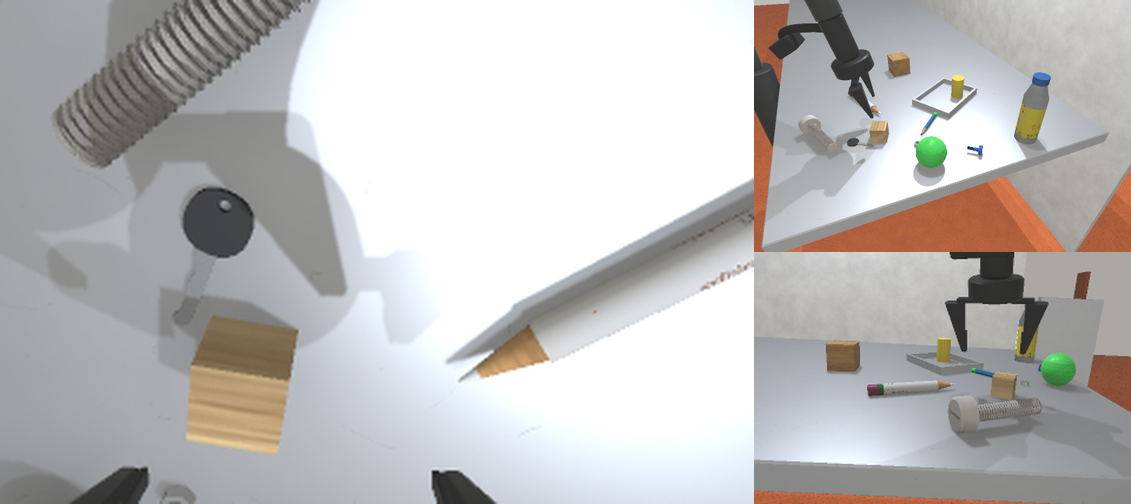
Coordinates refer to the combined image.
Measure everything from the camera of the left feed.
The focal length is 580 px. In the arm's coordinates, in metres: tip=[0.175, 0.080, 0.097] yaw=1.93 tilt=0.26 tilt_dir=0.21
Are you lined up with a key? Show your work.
Key: pixel (214, 239)
Going straight down, the gripper lands at: (307, 344)
Error right in the image ~ -0.030 m
Error up in the image ~ 0.042 m
Image right, in the arm's axes = (cos(yaw), sin(yaw)) = (cos(1.93), sin(1.93)) = (-0.352, 0.936)
Image up, in the arm's axes = (-sin(yaw), cos(yaw)) = (-0.936, -0.352)
Move = error right * image right + error up * image up = -0.030 * (-0.352, 0.936) + 0.042 * (-0.936, -0.352) = (-0.029, -0.043) m
New position = tip + move = (0.175, 0.080) + (-0.029, -0.043) = (0.146, 0.037) m
Distance to move = sqrt((-0.029)**2 + (-0.043)**2) = 0.052 m
Lined up (within 0.02 m)? 0.052 >= 0.02, so no
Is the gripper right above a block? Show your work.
Block: pixel (239, 386)
Going straight down, the gripper lands at: (307, 344)
Error right in the image ~ -0.020 m
Error up in the image ~ 0.004 m
Image right, in the arm's axes = (cos(yaw), sin(yaw)) = (cos(1.93), sin(1.93)) = (-0.352, 0.936)
Image up, in the arm's axes = (-sin(yaw), cos(yaw)) = (-0.936, -0.352)
Move = error right * image right + error up * image up = -0.020 * (-0.352, 0.936) + 0.004 * (-0.936, -0.352) = (0.003, -0.020) m
New position = tip + move = (0.175, 0.080) + (0.003, -0.020) = (0.178, 0.060) m
Distance to move = sqrt(0.003**2 + (-0.020)**2) = 0.02022 m
Lined up (within 0.02 m)? 0.02022 >= 0.02, so no
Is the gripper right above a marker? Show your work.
Marker: pixel (703, 260)
Going straight down, the gripper lands at: (307, 344)
Error right in the image ~ 0.119 m
Error up in the image ~ 0.043 m
Image right, in the arm's axes = (cos(yaw), sin(yaw)) = (cos(1.93), sin(1.93)) = (-0.352, 0.936)
Image up, in the arm's axes = (-sin(yaw), cos(yaw)) = (-0.936, -0.352)
Move = error right * image right + error up * image up = 0.119 * (-0.352, 0.936) + 0.043 * (-0.936, -0.352) = (-0.082, 0.096) m
New position = tip + move = (0.175, 0.080) + (-0.082, 0.096) = (0.093, 0.176) m
Distance to move = sqrt((-0.082)**2 + 0.096**2) = 0.126 m
Lined up (within 0.02 m)? 0.126 >= 0.02, so no
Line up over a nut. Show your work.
Nut: pixel (177, 503)
Going straight down, the gripper lands at: (307, 344)
Error right in the image ~ -0.058 m
Error up in the image ~ -0.084 m
Image right, in the arm's axes = (cos(yaw), sin(yaw)) = (cos(1.93), sin(1.93)) = (-0.352, 0.936)
Image up, in the arm's axes = (-sin(yaw), cos(yaw)) = (-0.936, -0.352)
Move = error right * image right + error up * image up = -0.058 * (-0.352, 0.936) + (-0.084) * (-0.936, -0.352) = (0.099, -0.025) m
New position = tip + move = (0.175, 0.080) + (0.099, -0.025) = (0.274, 0.055) m
Distance to move = sqrt(0.099**2 + (-0.025)**2) = 0.102 m
Lined up before moving (within 0.02 m)? 0.102 >= 0.02, so no
